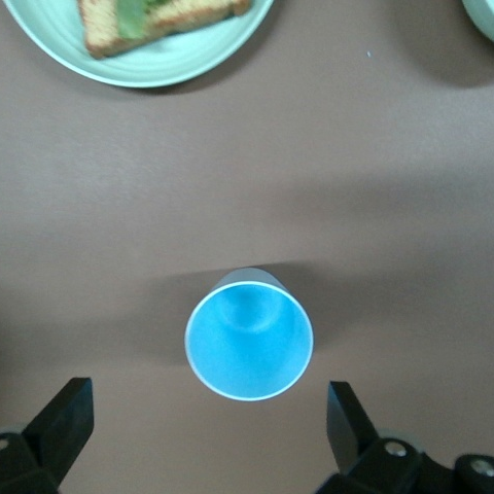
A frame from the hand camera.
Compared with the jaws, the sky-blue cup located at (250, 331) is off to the right.
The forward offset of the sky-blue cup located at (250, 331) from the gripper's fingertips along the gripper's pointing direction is 159 mm.
